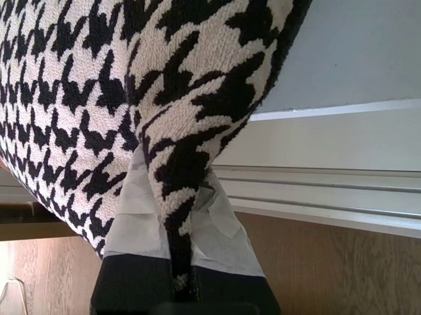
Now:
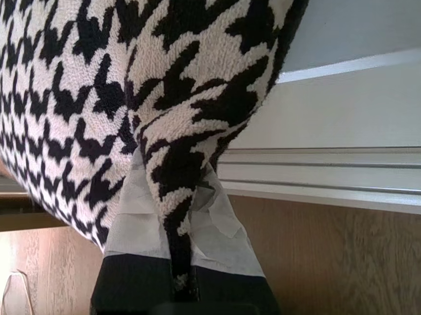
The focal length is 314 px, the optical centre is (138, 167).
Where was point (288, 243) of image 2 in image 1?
[288, 261]
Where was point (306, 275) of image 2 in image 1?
[305, 295]
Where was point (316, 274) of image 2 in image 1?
[315, 294]
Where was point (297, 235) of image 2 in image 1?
[298, 253]
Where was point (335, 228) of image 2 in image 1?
[335, 248]
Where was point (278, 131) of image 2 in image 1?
[282, 150]
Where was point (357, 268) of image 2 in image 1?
[357, 289]
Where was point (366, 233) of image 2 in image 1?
[367, 254]
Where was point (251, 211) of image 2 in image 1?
[252, 228]
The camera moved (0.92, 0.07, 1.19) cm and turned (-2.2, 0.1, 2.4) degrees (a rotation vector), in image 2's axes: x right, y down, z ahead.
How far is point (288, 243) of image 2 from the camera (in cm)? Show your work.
In image 1: (288, 261)
Lens distortion: small
With the camera's turn undone = (288, 261) rotated by (2.2, -0.1, -2.4) degrees = (289, 242)
Parallax in x = 289 - 288 = 1 px, too small to triangulate
Depth ~ 73.1 cm
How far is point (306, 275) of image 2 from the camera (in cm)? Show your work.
In image 1: (305, 295)
Lens distortion: small
With the camera's turn undone = (305, 295) rotated by (2.2, -0.1, -2.4) degrees = (307, 274)
Parallax in x = 307 - 306 = 1 px, too small to triangulate
Depth ~ 69.8 cm
